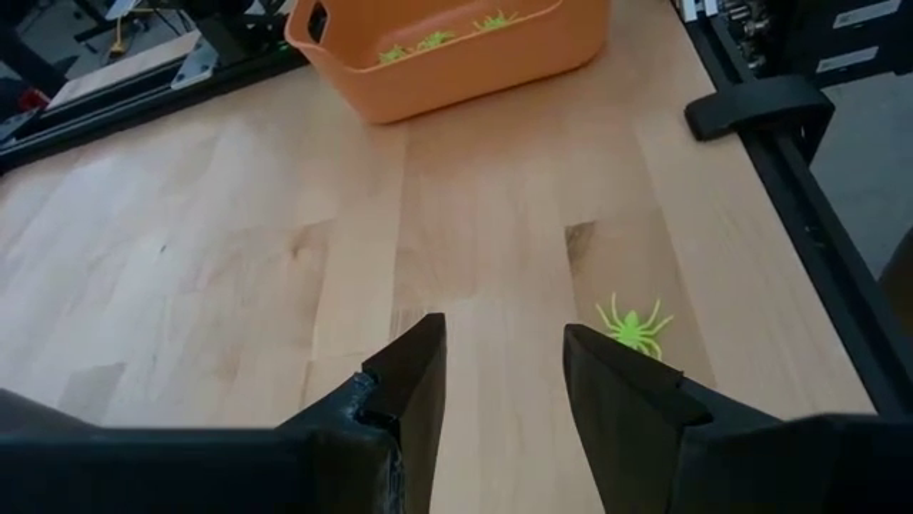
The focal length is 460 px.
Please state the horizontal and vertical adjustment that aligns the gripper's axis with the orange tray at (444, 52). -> Left 1 inch; up 3 inches.
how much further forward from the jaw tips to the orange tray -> 8 inches.
